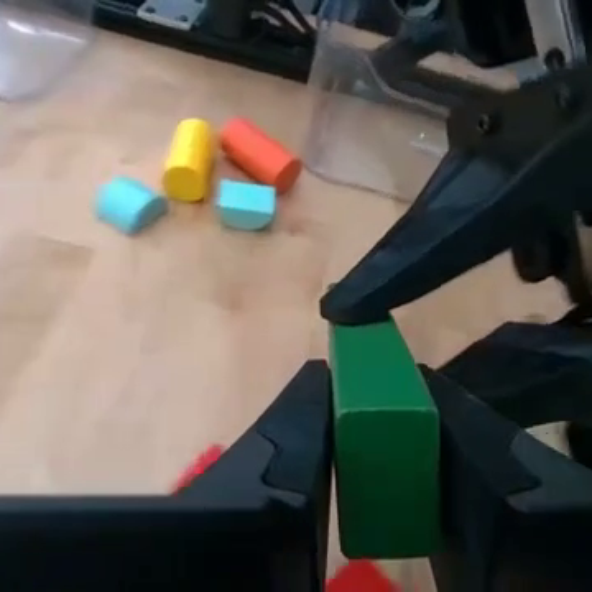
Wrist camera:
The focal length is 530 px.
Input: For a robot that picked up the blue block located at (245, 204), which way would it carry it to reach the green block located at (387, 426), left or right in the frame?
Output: Right.
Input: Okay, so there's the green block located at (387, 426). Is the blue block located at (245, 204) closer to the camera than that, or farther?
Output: Farther.
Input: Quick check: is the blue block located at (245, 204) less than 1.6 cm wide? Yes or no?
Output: No.
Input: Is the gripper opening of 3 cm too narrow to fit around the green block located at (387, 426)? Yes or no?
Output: No.
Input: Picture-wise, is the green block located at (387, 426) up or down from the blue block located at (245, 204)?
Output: Down.
